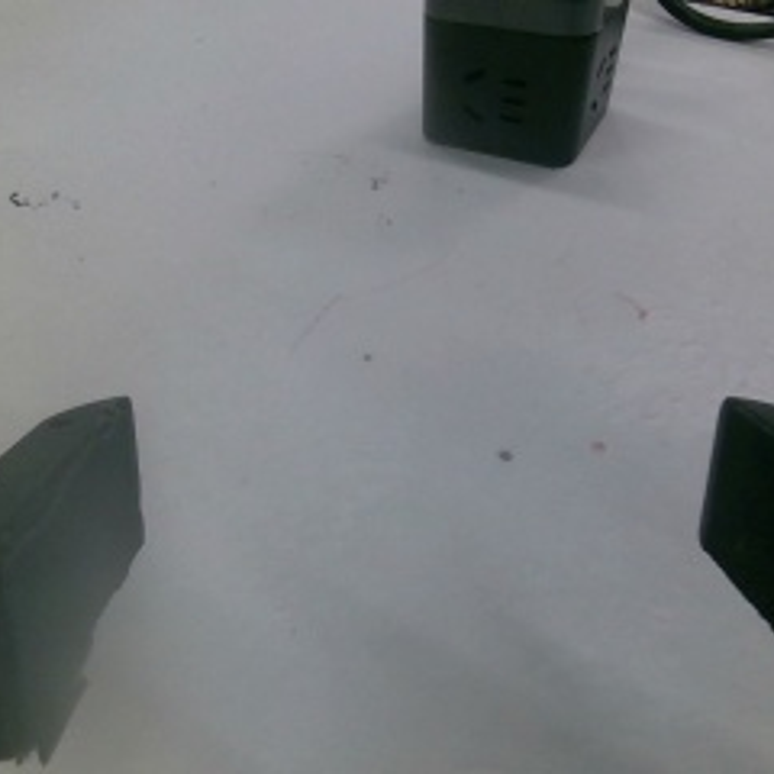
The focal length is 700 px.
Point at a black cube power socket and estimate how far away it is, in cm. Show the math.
Position in the image: (520, 56)
Edge pixels: (424, 83), (611, 83)
Span in the image = 611 - 424 = 187 px
Actual span ≈ 6.5 cm
Distance from the camera = focal length * actual span / span in the image = 700 * 6.5 / 187 = 24.3 cm
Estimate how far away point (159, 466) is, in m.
0.17
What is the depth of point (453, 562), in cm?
14.4
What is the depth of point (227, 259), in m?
0.22
